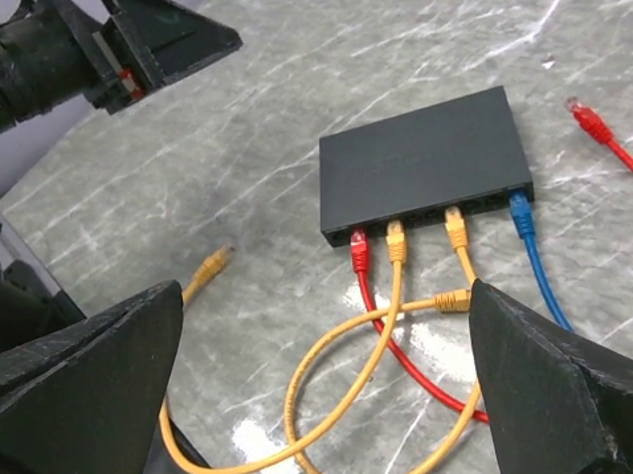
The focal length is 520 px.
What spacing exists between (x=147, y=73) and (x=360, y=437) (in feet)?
0.882

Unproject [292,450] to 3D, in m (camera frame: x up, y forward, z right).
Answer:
(-0.129, 0.317, -0.015)

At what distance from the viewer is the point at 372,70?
0.512m

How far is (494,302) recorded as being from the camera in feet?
0.406

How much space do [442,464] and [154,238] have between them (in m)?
0.336

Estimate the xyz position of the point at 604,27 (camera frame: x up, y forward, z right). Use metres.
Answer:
(0.178, 0.426, 0.245)

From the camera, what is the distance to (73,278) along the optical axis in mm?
528

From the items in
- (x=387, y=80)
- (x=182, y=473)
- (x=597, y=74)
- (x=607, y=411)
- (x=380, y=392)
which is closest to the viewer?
(x=607, y=411)

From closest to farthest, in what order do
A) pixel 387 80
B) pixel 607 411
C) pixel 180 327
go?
pixel 607 411 → pixel 180 327 → pixel 387 80

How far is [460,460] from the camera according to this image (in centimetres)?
30.3

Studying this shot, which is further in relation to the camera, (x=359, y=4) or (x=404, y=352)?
(x=359, y=4)

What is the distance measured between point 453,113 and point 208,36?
0.195 meters

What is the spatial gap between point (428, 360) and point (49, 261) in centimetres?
41.7

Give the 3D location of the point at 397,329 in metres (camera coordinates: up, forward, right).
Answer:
(-0.064, 0.361, 0.057)

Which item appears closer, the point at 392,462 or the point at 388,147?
the point at 392,462

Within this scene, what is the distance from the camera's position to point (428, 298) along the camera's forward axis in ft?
1.195

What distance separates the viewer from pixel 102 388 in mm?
104

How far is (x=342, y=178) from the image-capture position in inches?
16.58

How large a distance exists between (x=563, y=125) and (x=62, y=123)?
2.074 ft

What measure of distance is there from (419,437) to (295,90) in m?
0.365

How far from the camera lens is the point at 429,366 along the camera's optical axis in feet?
1.114

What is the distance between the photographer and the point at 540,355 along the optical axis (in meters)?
0.093
